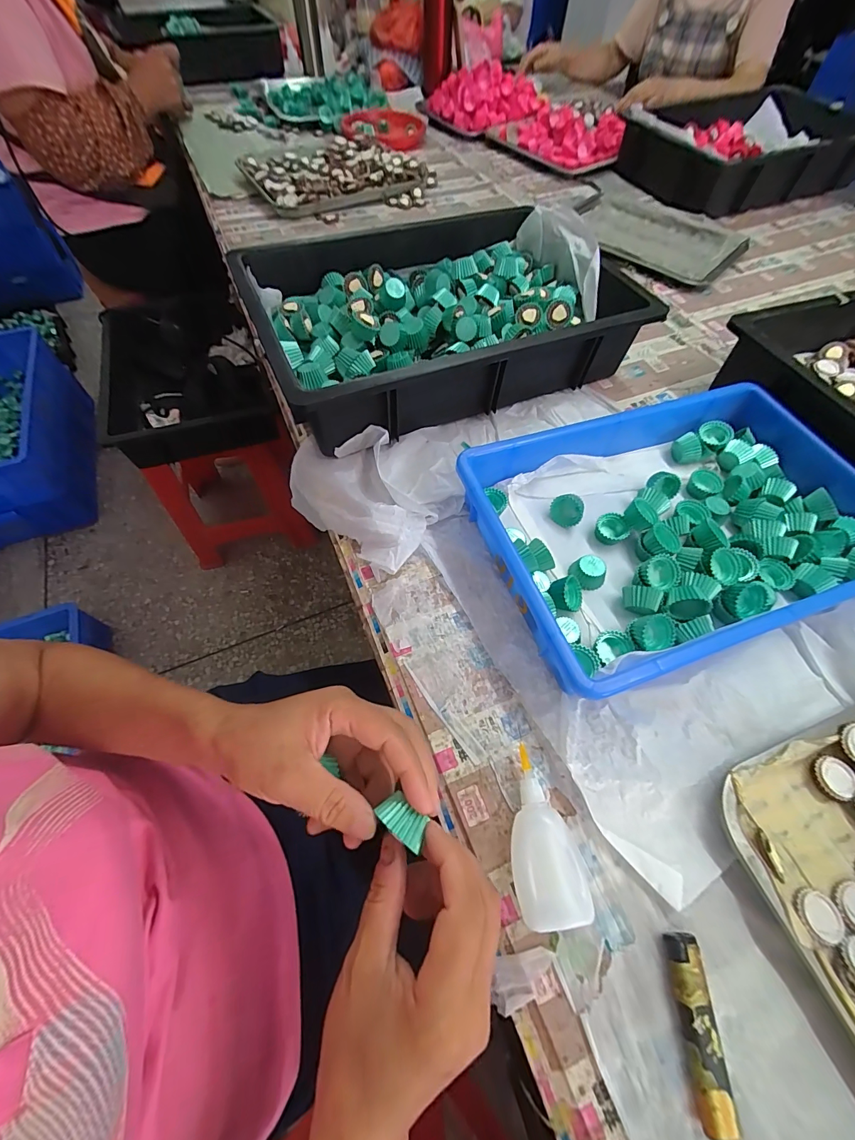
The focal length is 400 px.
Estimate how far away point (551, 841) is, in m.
0.255
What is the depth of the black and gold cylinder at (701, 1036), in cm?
22.8
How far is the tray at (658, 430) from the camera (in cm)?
37.7
